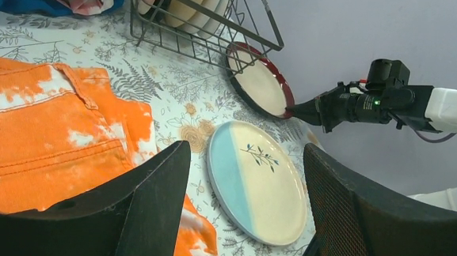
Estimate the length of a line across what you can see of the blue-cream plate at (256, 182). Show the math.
True size ~ 20.6 cm
Edges: (224, 123), (289, 243)
Size in pixels = sqrt((289 - 224)**2 + (243 - 123)**2) = 136 px
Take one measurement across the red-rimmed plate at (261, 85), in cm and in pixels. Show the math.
True size ~ 19.8 cm
Edges: (226, 50), (292, 115)
Size in pixels = sqrt((292 - 226)**2 + (115 - 50)**2) = 93 px
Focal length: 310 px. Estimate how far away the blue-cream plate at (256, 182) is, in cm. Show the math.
Distance = focal length * true size / size in pixels = 310 * 20.6 / 136 = 47.0 cm
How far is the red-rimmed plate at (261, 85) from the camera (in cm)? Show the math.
Distance = focal length * true size / size in pixels = 310 * 19.8 / 93 = 66.0 cm
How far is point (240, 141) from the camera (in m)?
0.509
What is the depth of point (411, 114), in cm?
48.5
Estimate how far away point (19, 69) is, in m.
0.284
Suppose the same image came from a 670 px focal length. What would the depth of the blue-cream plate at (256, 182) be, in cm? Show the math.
Distance = focal length * true size / size in pixels = 670 * 20.6 / 136 = 101.5 cm
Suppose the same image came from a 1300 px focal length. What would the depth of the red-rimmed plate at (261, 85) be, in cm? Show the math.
Distance = focal length * true size / size in pixels = 1300 * 19.8 / 93 = 276.8 cm
